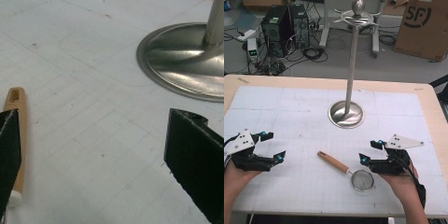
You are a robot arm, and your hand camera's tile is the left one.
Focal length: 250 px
Prompt: Can you tell how far the metal stand at pixel (215, 60) is from the camera?
Response: I'd estimate 26.8 cm.

Prompt: Can you tell how far the surface at (158, 127) is from the camera?
Response: I'd estimate 21.8 cm.

Prompt: Can you tell how far the surface at (15, 101) is from the camera?
Response: I'd estimate 23.0 cm.

Prompt: Can you tell how far the surface at (175, 209) is from the camera?
Response: I'd estimate 16.7 cm.

Prompt: Can you tell how far the surface at (103, 189) is from the camera?
Response: I'd estimate 17.5 cm.

Prompt: Can you tell how far the surface at (162, 121) is from the camera?
Response: I'd estimate 22.3 cm.

Prompt: Let me know whether the surface at (91, 141) is farther from the camera than 40 cm. Yes or no?
Response: No

